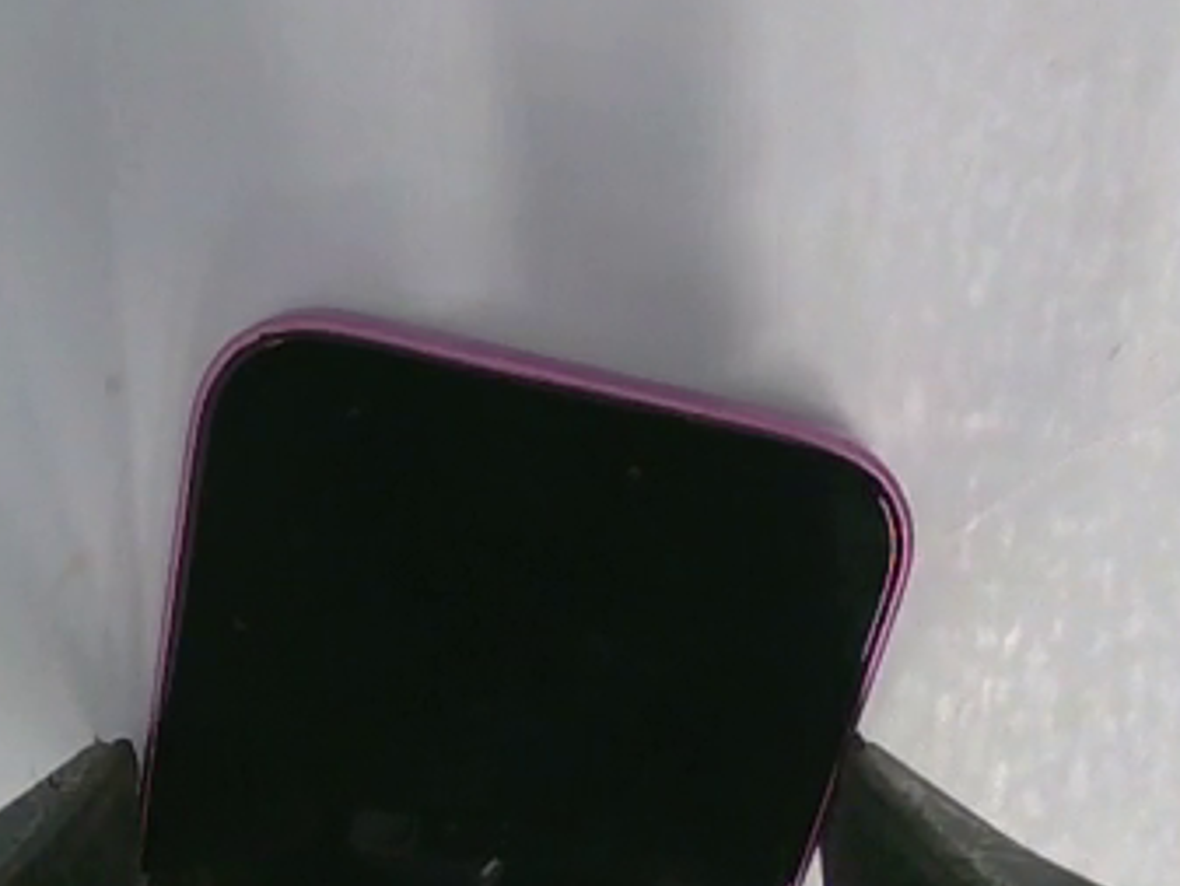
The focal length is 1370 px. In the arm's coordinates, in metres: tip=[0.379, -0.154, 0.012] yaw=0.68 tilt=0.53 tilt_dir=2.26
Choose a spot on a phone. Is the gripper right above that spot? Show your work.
Phone: pixel (491, 821)
Where the gripper would land: (488, 774)
Gap right in the picture ≈ 0.000 m
Gap up in the picture ≈ -0.001 m
Picture right, in the arm's axes = (cos(yaw), sin(yaw)) = (cos(0.68), sin(0.68)) = (0.778, 0.629)
Picture up, in the arm's axes = (-sin(yaw), cos(yaw)) = (-0.629, 0.778)
Move = gap right * picture right + gap up * picture up = 0.000 * (0.778, 0.629) + (-0.001) * (-0.629, 0.778) = (0.001, -0.001) m
Target = tip + move = (0.379, -0.154) + (0.001, -0.001) = (0.380, -0.155) m
Length of the move = sqrt(0.001^2 + (-0.001)^2) = 0.001 m
Lined up (within 0.02 m)? 0.001 < 0.02, so yes
